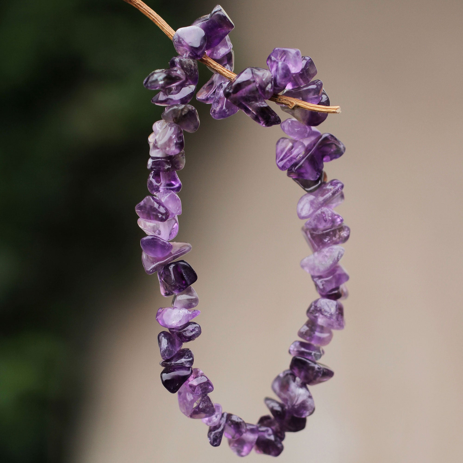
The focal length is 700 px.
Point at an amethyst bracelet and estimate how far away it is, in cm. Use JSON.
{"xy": [310, 207], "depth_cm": 13.4}
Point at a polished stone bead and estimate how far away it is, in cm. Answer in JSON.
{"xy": [162, 261], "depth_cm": 12.8}
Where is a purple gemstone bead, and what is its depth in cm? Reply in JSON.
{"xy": [293, 394], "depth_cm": 13.8}
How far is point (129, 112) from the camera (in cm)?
17.9
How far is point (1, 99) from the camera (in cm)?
17.7
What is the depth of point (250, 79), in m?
0.116
